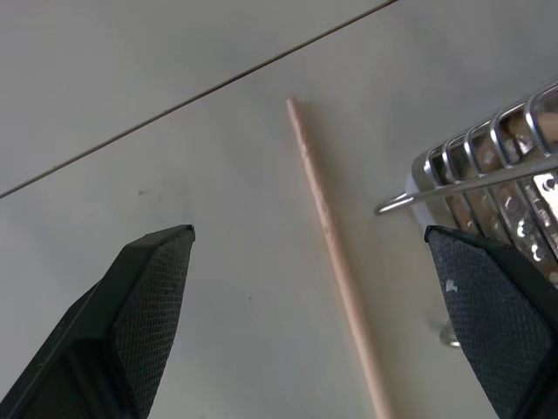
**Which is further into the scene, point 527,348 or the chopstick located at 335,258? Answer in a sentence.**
Between the chopstick located at 335,258 and point 527,348, the one that lies farther from the camera is the chopstick located at 335,258.

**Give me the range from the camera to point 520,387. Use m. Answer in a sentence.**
From where the picture was taken, point 520,387 is about 0.063 m away.

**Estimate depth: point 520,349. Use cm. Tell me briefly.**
Point 520,349 has a depth from the camera of 6.3 cm.

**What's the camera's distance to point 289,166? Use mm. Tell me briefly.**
From the lens, point 289,166 is about 158 mm away.

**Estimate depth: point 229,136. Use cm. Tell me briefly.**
Along the camera's viewing axis, point 229,136 is 16.0 cm out.

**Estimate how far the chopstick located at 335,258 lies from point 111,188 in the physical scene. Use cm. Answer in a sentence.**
Between point 111,188 and the chopstick located at 335,258, the distance is 10.5 cm.

